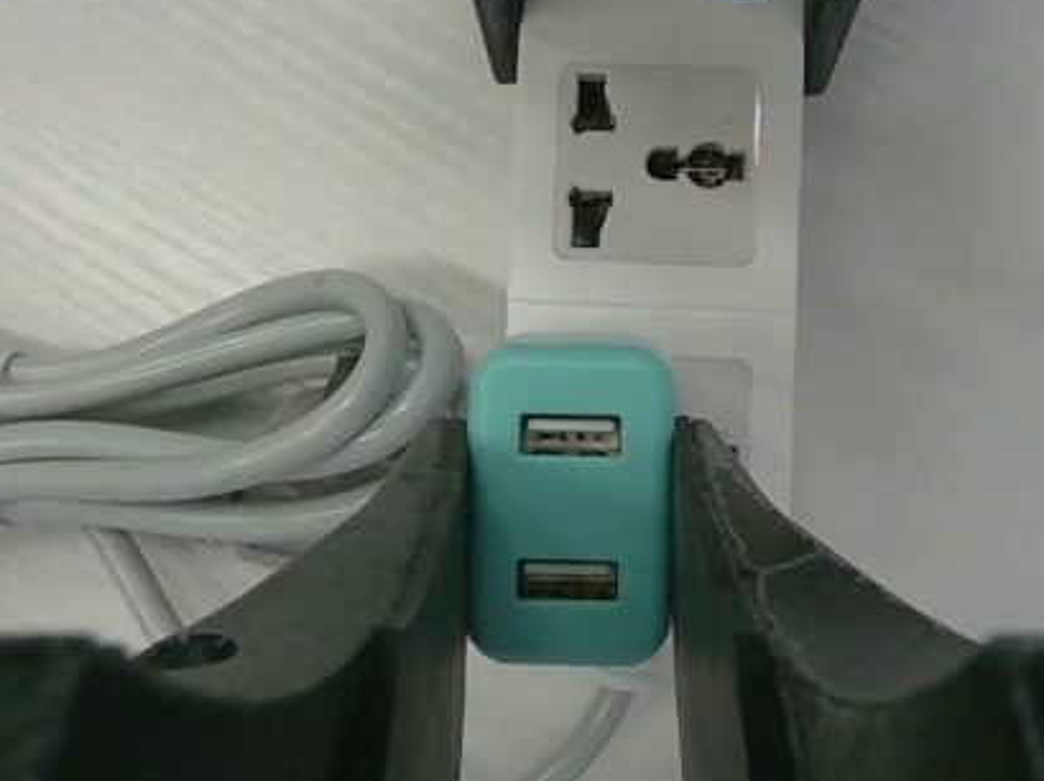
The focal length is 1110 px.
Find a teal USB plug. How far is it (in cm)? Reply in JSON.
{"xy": [570, 399], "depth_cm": 13.3}
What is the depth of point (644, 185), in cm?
18.9
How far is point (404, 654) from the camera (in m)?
0.076
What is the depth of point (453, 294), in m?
0.224
